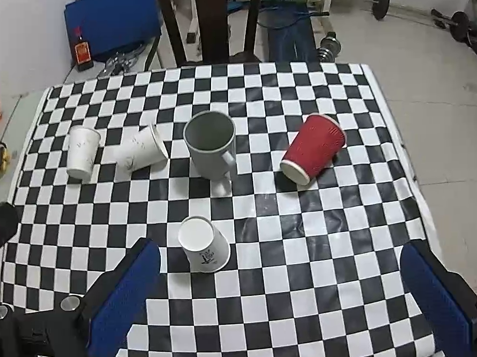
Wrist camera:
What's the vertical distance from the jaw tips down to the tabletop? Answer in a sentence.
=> I'd estimate 35.0 cm.
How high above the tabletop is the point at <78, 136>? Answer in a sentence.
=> It's 6.7 cm up.
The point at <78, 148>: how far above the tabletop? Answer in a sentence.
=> Its height is 5.9 cm.
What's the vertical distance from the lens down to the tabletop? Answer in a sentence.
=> The camera is at 47.8 cm.
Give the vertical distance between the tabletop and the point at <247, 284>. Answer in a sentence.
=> It's 0.0 cm up.
